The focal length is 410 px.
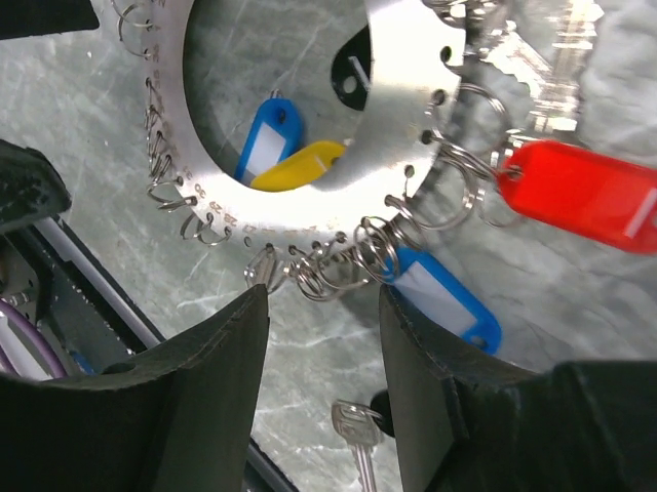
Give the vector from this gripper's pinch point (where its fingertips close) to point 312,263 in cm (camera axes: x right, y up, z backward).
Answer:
(-0.4, 1.1, -0.9)

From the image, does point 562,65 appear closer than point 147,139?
Yes

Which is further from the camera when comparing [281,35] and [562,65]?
[281,35]

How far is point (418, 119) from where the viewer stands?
0.122 metres

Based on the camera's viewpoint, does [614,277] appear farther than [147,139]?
No

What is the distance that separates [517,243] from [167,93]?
15.4 centimetres

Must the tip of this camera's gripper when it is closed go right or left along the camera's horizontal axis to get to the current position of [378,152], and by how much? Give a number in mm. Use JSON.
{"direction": "right", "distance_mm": 19}

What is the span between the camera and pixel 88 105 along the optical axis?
0.218 meters

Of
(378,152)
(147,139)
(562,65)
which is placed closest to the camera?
(562,65)

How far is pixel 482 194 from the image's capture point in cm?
12.6

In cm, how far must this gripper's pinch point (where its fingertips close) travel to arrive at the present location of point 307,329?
3.8

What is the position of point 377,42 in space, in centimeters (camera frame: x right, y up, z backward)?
(1.2, 6.1, -12.2)

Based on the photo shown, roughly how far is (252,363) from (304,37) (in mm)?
112

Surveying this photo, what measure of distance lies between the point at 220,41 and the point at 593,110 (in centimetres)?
13.6

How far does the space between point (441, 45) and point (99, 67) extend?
18.0 centimetres

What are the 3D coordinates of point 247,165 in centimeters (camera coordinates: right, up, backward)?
(-3.6, 3.2, -16.5)

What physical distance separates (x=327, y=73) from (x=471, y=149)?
0.057 metres

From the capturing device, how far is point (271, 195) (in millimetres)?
157

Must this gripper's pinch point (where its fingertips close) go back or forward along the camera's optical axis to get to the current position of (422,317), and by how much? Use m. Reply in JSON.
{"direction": "back", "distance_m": 0.041}

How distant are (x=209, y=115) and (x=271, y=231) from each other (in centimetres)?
6.0

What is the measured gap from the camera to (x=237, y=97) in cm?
16.5

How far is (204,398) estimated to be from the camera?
8.0 cm

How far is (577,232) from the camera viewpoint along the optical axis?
4.41 inches

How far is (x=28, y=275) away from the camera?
0.300m

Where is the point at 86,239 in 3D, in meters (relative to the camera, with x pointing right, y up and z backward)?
(-0.162, 0.003, -0.260)

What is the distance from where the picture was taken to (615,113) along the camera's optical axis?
104 mm

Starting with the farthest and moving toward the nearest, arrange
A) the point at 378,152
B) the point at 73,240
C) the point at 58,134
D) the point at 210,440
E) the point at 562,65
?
the point at 73,240 → the point at 58,134 → the point at 378,152 → the point at 562,65 → the point at 210,440
